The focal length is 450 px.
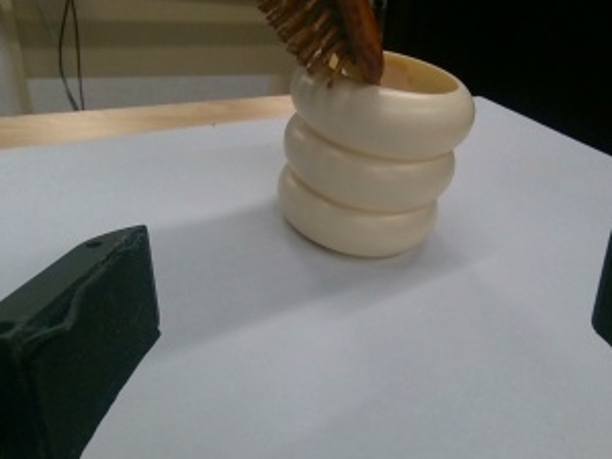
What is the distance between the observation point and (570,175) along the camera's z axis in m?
0.415

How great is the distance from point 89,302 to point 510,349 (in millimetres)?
214

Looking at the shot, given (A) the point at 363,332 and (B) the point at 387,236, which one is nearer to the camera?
(A) the point at 363,332

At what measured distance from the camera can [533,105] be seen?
1.094 m

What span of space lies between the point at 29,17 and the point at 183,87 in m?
0.454

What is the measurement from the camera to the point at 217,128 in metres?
0.382

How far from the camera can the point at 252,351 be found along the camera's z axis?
0.656ft

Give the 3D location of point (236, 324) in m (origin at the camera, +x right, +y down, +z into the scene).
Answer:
(-0.033, 0.045, 0.211)

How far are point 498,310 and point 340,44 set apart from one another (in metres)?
0.166

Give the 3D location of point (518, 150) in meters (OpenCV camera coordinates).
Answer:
(0.220, -0.081, 0.448)

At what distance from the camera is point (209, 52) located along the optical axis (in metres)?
1.479

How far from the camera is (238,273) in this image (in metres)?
0.241

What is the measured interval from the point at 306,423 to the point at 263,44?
5.085ft

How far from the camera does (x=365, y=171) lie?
228 mm

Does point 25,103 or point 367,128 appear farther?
point 25,103

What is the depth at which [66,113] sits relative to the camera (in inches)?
15.55

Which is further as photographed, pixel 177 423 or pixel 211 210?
pixel 211 210

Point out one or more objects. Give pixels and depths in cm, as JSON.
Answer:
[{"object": "cream ribbed holder", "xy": [369, 162], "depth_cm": 22.7}, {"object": "brown wooden hairbrush", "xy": [324, 25], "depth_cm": 19.1}]
